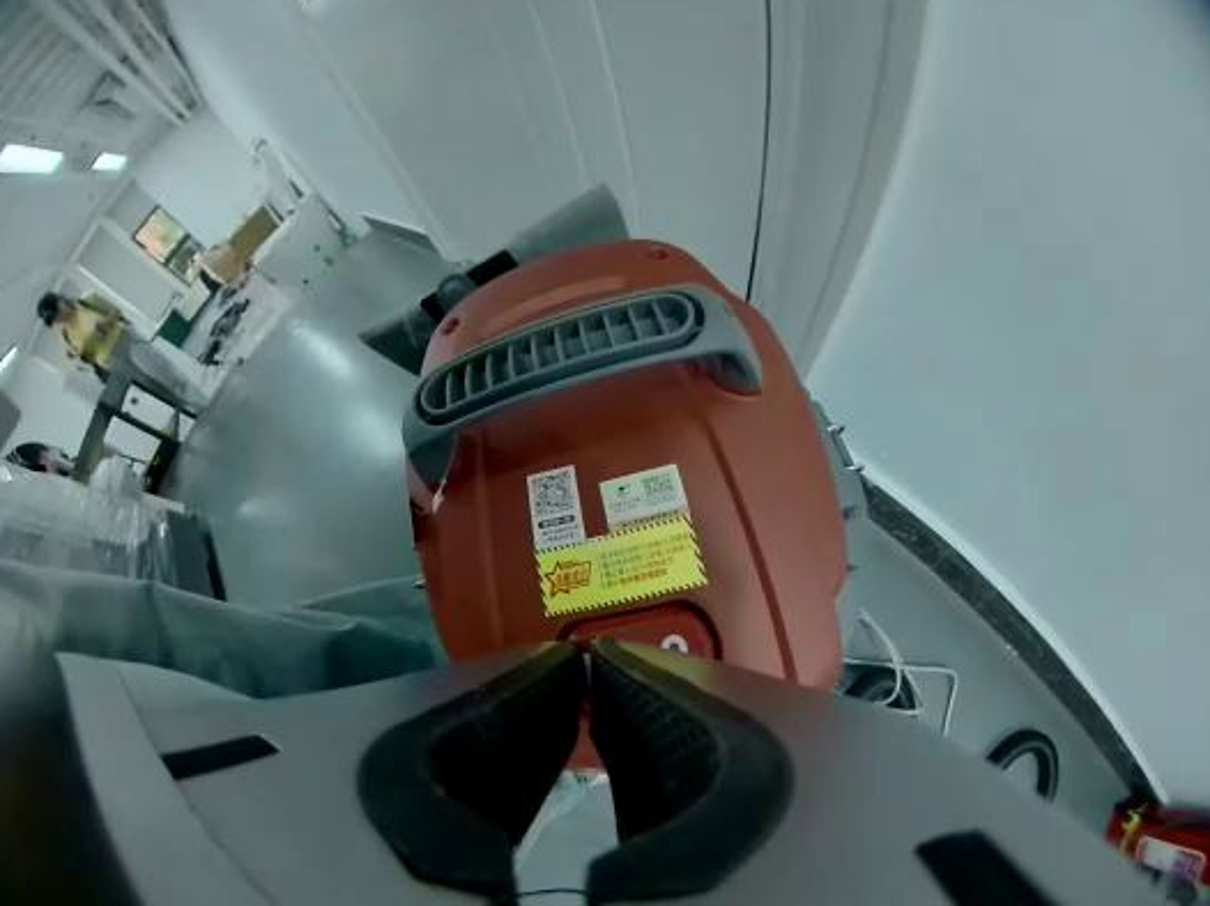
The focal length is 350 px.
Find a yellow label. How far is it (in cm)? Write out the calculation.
Location: (619, 559)
Edges: (541, 586), (698, 549)
Apparent span = sqrt((698 - 541)**2 + (586 - 549)**2) = 161 px
Real span ~ 6.0 cm
Depth = focal length * real span / apparent span = 350 * 6.0 / 161 = 13.0 cm
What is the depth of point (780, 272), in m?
0.329
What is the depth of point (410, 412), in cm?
13.5
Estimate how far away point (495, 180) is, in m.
0.571
